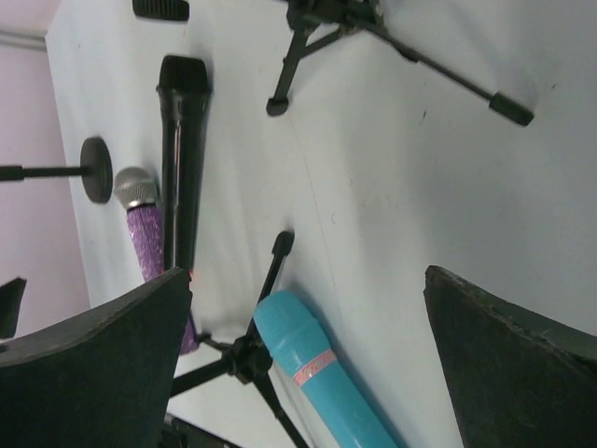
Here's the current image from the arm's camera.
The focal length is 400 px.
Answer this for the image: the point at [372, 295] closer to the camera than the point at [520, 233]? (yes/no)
No.
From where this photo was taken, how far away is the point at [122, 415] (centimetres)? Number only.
9.4
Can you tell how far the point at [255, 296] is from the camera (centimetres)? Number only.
39.2
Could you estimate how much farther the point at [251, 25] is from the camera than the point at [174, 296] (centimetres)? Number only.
21.9
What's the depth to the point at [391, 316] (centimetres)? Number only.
27.7
